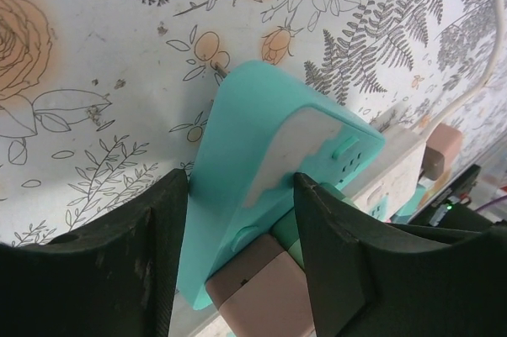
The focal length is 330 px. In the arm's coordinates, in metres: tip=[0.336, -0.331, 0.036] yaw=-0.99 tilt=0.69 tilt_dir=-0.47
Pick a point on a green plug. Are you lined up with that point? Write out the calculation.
Green plug: pixel (286, 228)
Where the gripper would land if lowered straight down: (239, 177)
Error right in the picture ≈ 0.019 m
Error up in the picture ≈ -0.033 m
Picture right, in the arm's axes = (cos(yaw), sin(yaw)) = (cos(-0.99), sin(-0.99)) = (0.549, -0.836)
Picture up, in the arm's axes = (-sin(yaw), cos(yaw)) = (0.836, 0.549)
Move = error right * picture right + error up * picture up = 0.019 * (0.549, -0.836) + (-0.033) * (0.836, 0.549) = (-0.017, -0.034) m
Target = tip + move = (0.336, -0.331) + (-0.017, -0.034) = (0.319, -0.365) m
Length of the move = sqrt((-0.017)^2 + (-0.034)^2) = 0.038 m
Lined up (within 0.02 m)? 0.038 >= 0.02, so no
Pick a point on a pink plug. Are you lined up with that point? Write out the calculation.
Pink plug: pixel (261, 287)
Where the gripper would land if lowered straight down: (239, 177)
Error right in the picture ≈ -0.007 m (measured parallel to the ground, though from here the point appears right of the landing spot)
Error up in the picture ≈ -0.045 m
Picture right, in the arm's axes = (cos(yaw), sin(yaw)) = (cos(-0.99), sin(-0.99)) = (0.549, -0.836)
Picture up, in the arm's axes = (-sin(yaw), cos(yaw)) = (0.836, 0.549)
Move = error right * picture right + error up * picture up = -0.007 * (0.549, -0.836) + (-0.045) * (0.836, 0.549) = (-0.041, -0.019) m
Target = tip + move = (0.336, -0.331) + (-0.041, -0.019) = (0.295, -0.350) m
Length of the move = sqrt((-0.041)^2 + (-0.019)^2) = 0.045 m
Lined up (within 0.02 m)? 0.045 >= 0.02, so no
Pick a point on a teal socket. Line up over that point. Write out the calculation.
Teal socket: pixel (248, 119)
Where the gripper would land if lowered straight down: (239, 177)
Error right in the picture ≈ -0.005 m (measured parallel to the ground, though from here the point appears right of the landing spot)
Error up in the picture ≈ 0.037 m
Picture right, in the arm's axes = (cos(yaw), sin(yaw)) = (cos(-0.99), sin(-0.99)) = (0.549, -0.836)
Picture up, in the arm's axes = (-sin(yaw), cos(yaw)) = (0.836, 0.549)
Move = error right * picture right + error up * picture up = -0.005 * (0.549, -0.836) + 0.037 * (0.836, 0.549) = (0.028, 0.024) m
Target = tip + move = (0.336, -0.331) + (0.028, 0.024) = (0.364, -0.307) m
Length of the move = sqrt(0.028^2 + 0.024^2) = 0.037 m
Lined up already (within 0.02 m)? 0.037 >= 0.02, so no
